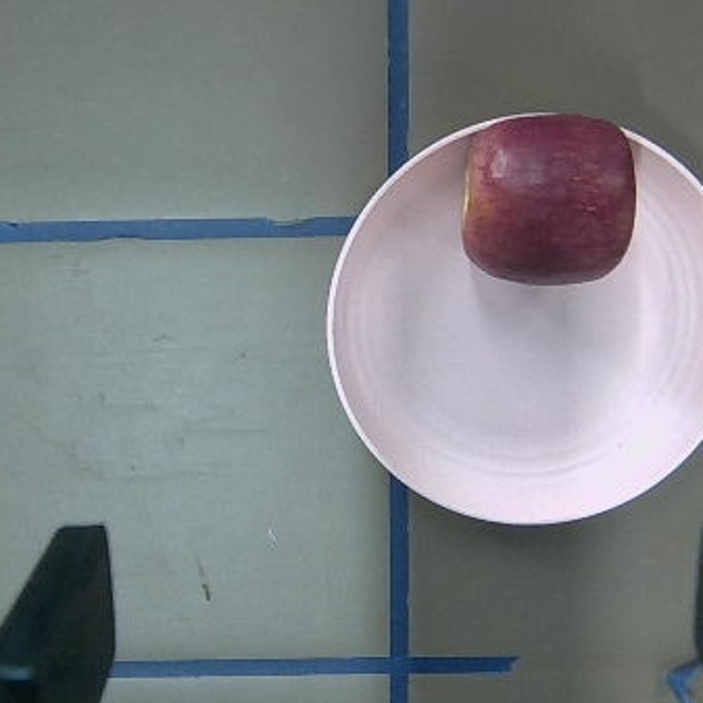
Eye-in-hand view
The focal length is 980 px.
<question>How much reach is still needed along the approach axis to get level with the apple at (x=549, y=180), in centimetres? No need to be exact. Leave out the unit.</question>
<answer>25</answer>
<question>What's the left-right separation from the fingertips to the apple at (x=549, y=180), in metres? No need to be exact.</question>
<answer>right: 0.07</answer>
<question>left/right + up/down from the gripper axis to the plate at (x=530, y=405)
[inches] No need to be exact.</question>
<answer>right: 3, down: 3</answer>
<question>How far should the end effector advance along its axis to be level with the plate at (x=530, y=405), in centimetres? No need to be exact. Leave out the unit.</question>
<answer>33</answer>
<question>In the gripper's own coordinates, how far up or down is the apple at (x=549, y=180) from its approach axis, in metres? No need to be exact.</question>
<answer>up: 0.04</answer>
